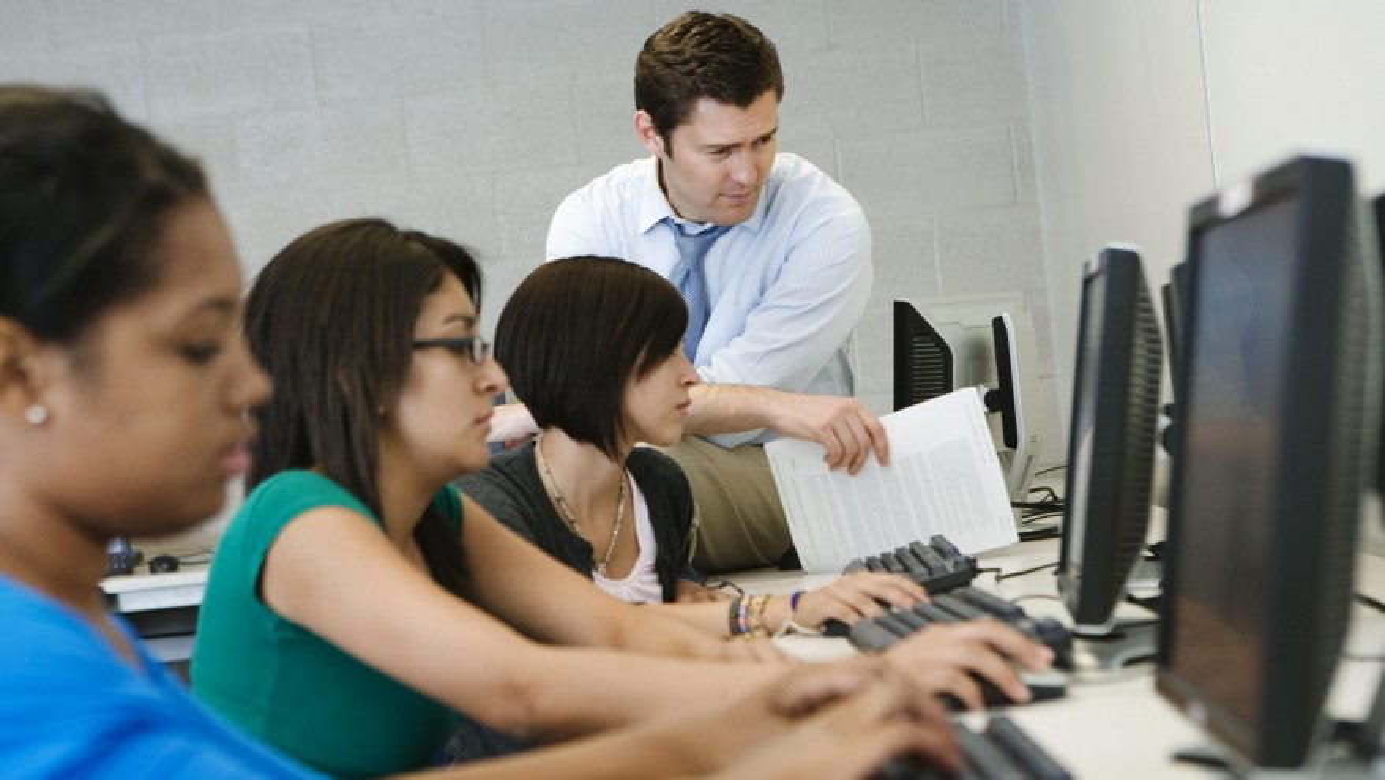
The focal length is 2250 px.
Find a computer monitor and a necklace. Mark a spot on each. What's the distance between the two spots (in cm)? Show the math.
Computer monitor: pixel (1109, 441), depth ≈ 196.2 cm
Necklace: pixel (570, 510), depth ≈ 263.4 cm
Offset in the image plane ≈ 51.7 cm
Depth offset = 263.4 - 196.2 = 67.2 cm
Distance = sqrt(offset in the image plane^2 + depth offset^2) = sqrt(51.7^2 + 67.2^2) = 84.8 cm
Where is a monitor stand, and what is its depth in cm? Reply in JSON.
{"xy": [1021, 495], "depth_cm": 329.4}
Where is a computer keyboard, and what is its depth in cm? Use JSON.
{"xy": [958, 613], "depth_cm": 211.1}
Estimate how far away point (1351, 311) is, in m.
1.507
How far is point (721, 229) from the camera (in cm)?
311.6
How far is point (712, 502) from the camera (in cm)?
293.0
